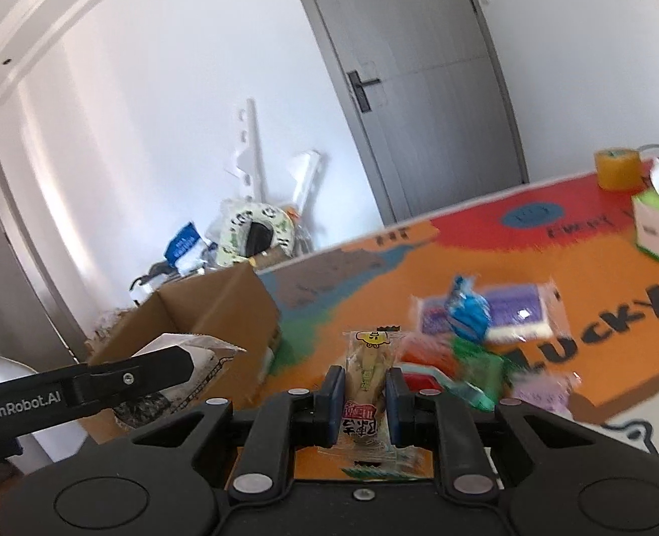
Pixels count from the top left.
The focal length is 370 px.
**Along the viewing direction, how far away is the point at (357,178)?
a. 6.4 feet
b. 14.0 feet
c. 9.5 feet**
a

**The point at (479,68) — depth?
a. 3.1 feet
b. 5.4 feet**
b

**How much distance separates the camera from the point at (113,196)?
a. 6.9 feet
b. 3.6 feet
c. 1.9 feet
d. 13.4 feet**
a

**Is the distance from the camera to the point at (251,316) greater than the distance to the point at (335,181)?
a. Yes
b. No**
b

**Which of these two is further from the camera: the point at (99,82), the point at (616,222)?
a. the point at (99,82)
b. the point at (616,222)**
a

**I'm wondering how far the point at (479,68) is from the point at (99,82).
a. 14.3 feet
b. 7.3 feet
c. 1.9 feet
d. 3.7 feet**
b

